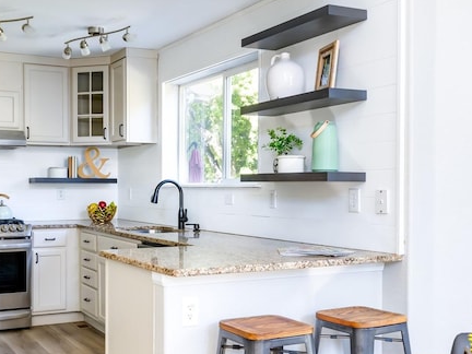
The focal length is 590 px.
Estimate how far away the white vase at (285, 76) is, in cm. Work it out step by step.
Endpoints: (285, 52), (285, 97)
Physical size ≈ 24.4 cm
Apparent size = 97 - 52 = 45 px
Depth = focal length · physical size / apparent size = 590 · 24.4 / 45 = 319.9 cm
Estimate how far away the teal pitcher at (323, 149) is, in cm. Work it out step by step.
Endpoints: (325, 120), (325, 171)
Physical size ≈ 25.8 cm
Apparent size = 171 - 120 = 51 px
Depth = focal length · physical size / apparent size = 590 · 25.8 / 51 = 298.5 cm
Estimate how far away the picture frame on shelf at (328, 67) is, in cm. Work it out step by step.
Endpoints: (329, 43), (324, 88)
Physical size ≈ 23.2 cm
Apparent size = √((329 - 324)² + (88 - 43)²) = 45 px
Depth = focal length · physical size / apparent size = 590 · 23.2 / 45 = 304.2 cm
